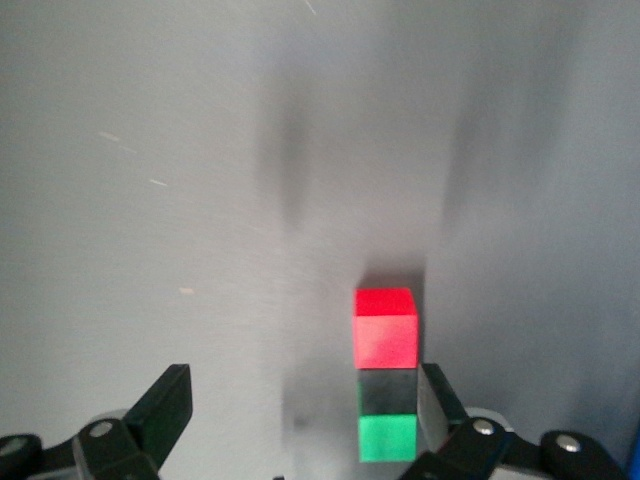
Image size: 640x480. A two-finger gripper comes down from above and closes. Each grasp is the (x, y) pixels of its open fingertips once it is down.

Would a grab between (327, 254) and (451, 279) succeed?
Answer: No

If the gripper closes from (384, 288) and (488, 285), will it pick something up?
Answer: No

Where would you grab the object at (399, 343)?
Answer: [[333, 318], [426, 314]]

